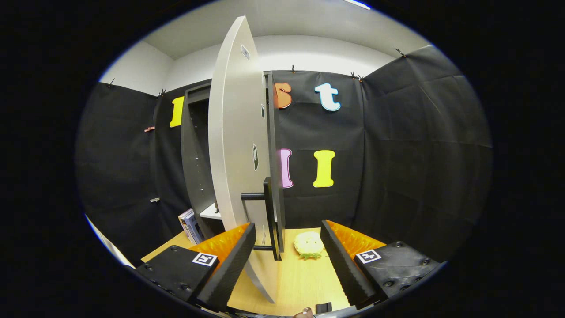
Relative to the camera, is the surface at x=343, y=86 farther off than the shoe cabinet at x=196, y=150? (Y/N) Y
How far from the shoe cabinet at x=196, y=150 is the surface at x=343, y=86? A rough figure will do. About 119 centimeters
What's the distance to the surface at x=206, y=96 from the camera position? A rough figure will do. About 49 centimeters
What is the distance between the camera and the surface at x=284, y=259? A rough figure will do. About 58 centimeters
checking depth order, the surface at x=366, y=185 or the surface at x=396, y=220 nearer the camera? The surface at x=396, y=220
Compute the depth of the surface at x=361, y=120 in camera coordinates. A rough figure will do. About 100 centimeters
